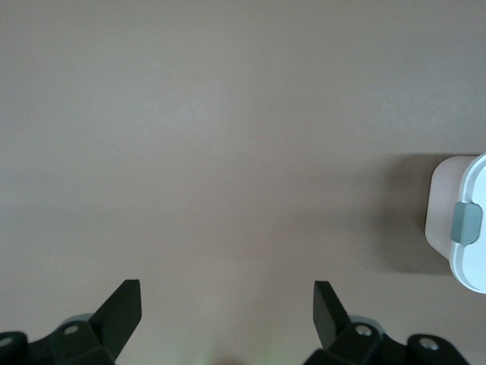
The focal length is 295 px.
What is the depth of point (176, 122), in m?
0.612
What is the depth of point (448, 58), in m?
0.562
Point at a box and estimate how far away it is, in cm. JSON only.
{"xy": [468, 228], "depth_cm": 45.3}
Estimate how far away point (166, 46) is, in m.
0.589
